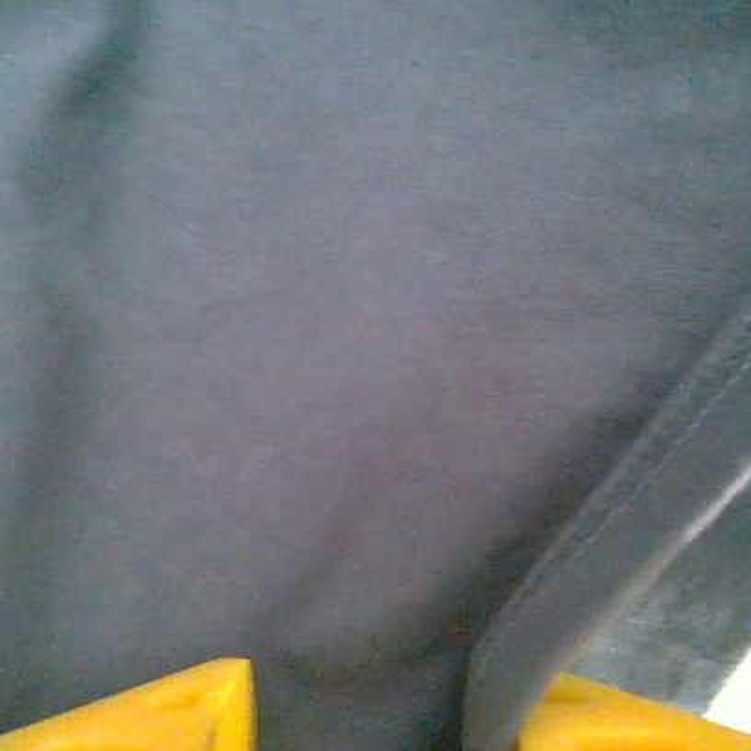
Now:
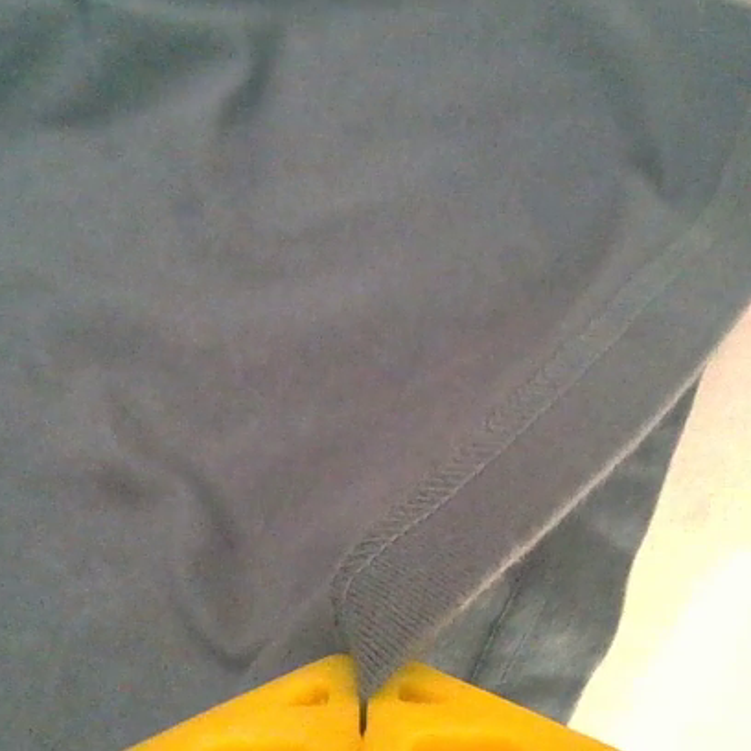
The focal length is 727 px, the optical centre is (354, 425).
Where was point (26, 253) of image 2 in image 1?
out of view
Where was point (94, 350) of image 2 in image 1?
out of view
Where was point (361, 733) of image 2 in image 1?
on the gripper
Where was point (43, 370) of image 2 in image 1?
out of view
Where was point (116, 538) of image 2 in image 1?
out of view
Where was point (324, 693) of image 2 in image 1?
on the gripper
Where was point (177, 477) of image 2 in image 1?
out of view
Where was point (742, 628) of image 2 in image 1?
out of view
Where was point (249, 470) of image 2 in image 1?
out of view
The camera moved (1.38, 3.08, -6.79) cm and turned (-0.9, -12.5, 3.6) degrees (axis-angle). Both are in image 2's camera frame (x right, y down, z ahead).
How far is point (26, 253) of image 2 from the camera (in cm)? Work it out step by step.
Match in image 1: out of view, so can't triangulate
Depth ≈ 17.6 cm
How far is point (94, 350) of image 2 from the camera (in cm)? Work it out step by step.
Match in image 1: out of view, so can't triangulate
Depth ≈ 16.9 cm
